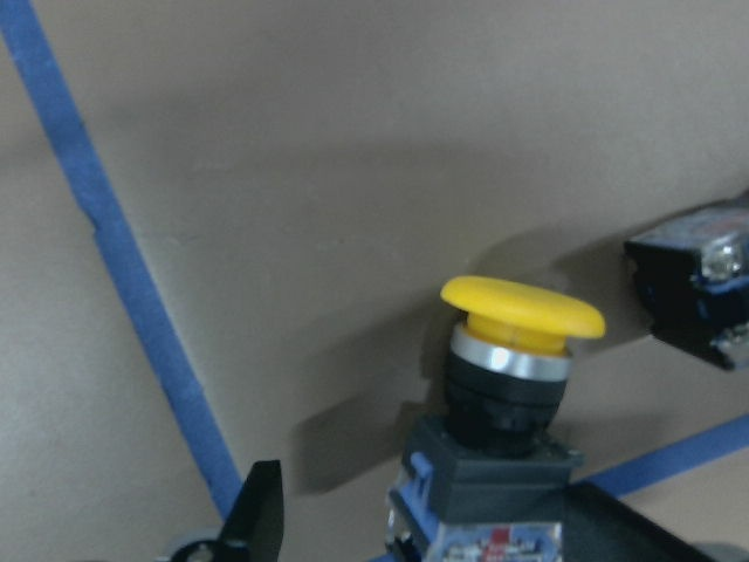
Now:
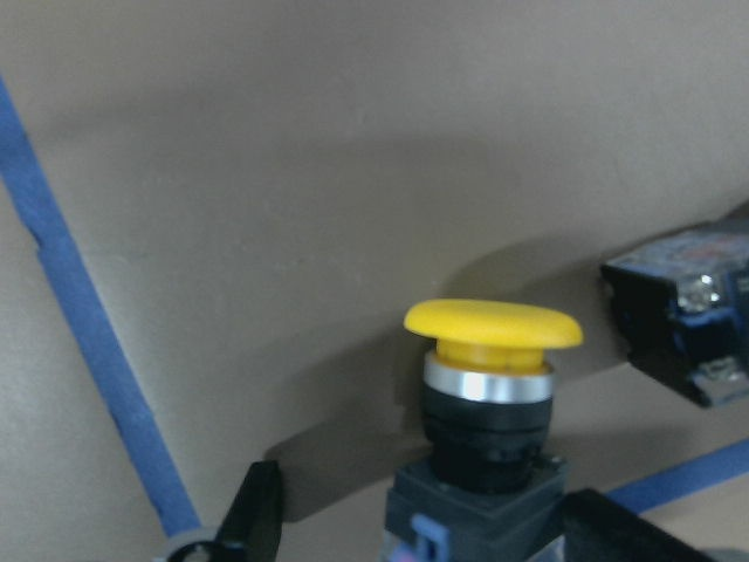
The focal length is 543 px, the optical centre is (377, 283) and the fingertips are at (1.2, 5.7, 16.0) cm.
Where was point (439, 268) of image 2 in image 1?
[470, 247]
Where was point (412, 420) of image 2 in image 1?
[436, 385]
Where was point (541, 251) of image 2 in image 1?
[567, 229]
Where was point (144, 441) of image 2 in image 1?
[194, 415]
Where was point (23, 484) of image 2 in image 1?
[80, 457]
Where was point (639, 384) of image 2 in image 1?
[661, 355]
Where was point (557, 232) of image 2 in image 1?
[582, 211]
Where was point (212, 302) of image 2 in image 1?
[258, 281]
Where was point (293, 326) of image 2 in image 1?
[334, 301]
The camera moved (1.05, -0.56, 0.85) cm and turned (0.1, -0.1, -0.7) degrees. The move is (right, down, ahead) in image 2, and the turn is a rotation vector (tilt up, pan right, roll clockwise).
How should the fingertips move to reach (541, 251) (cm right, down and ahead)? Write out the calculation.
Match in image 1: (567, 229)
Lens distortion: small
Corrected for the turn = (567, 229) rotated by (-0.1, 0.1, 0.7) degrees = (569, 232)
Shift in x = 569 - 541 = 28 px
Pixels from centre = 569 - 377 = 192 px
Depth = (focal length · move right - pixels from centre · move ahead) / shift = (543 · 1.05 - 192 · 0.85) / 28 = (570.15 - 163.2) / 28 = 406.95 / 28 = 14.5 cm
Right of the camera = (x - centre x) · depth / focal length = (541 - 377) · 14.5 / 543 = 4.4 cm
Down from the camera = (y - centre y) · depth / focal length = (251 - 283) · 14.5 / 543 = -0.9 cm
From the fingertips = (right, down, depth) - fingertips = (4.4, -0.9, 14.5) - (1.2, 5.7, 16.0) = (3.2, -6.6, -1.5) cm
Between the fingers? no
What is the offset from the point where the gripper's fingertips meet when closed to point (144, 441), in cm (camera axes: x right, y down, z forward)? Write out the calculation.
Match in image 1: (194, 415)
Lens distortion: small
Corrected for the turn = (194, 415) rotated by (-0.1, 0.1, 0.7) degrees = (193, 414)
Shift in x = 193 - 144 = 49 px
Pixels from centre = 193 - 377 = -184 px
Depth = (focal length · move right - pixels from centre · move ahead) / shift = (543 · 1.05 - (-184) · 0.85) / 49 = (570.15 - (-156.4)) / 49 = 726.55 / 49 = 14.8 cm
Right of the camera = (x - centre x) · depth / focal length = (144 - 377) · 14.8 / 543 = -6.4 cm
Down from the camera = (y - centre y) · depth / focal length = (441 - 283) · 14.8 / 543 = 4.3 cm
From the fingertips = (right, down, depth) - fingertips = (-6.4, 4.3, 14.8) - (1.2, 5.7, 16.0) = (-7.6, -1.4, -1.2) cm
Between the fingers? no
